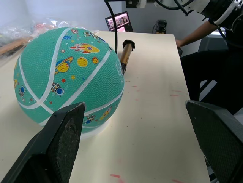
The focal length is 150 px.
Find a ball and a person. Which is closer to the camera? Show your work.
Ball: at (68, 73), depth ~ 17.1 cm
Person: at (205, 60), depth ~ 85.2 cm
Compare the depths: 17.1 < 85.2
Closer: ball
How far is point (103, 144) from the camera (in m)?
0.247
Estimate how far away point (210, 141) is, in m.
0.075
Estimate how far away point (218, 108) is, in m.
0.076
